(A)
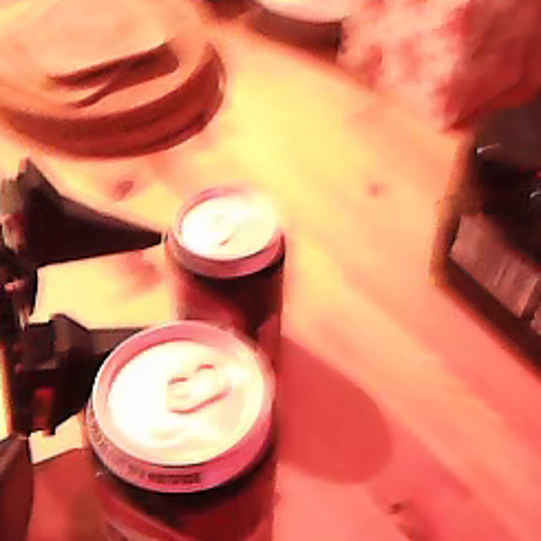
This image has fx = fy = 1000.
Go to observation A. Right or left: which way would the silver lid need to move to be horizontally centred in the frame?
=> Right
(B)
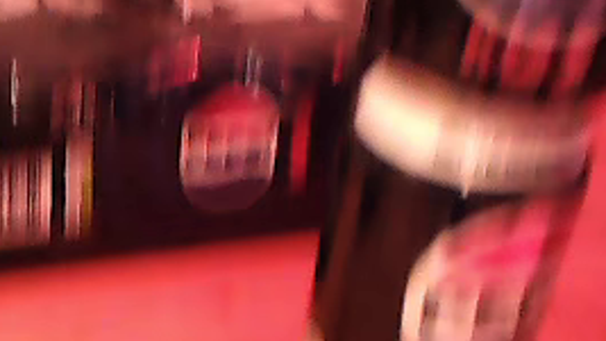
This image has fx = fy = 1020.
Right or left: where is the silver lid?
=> Right
